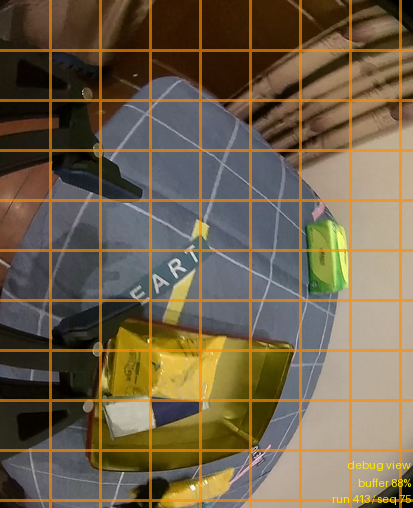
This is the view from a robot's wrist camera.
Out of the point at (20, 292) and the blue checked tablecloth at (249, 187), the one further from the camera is the blue checked tablecloth at (249, 187).
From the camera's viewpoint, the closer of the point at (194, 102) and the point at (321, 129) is the point at (194, 102).
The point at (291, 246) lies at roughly 33.5 cm from the camera.
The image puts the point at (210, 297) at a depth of 23.2 cm.
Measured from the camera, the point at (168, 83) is 23.1 cm away.
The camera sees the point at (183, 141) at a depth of 23.5 cm.
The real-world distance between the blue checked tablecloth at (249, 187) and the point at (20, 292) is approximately 31.6 cm.
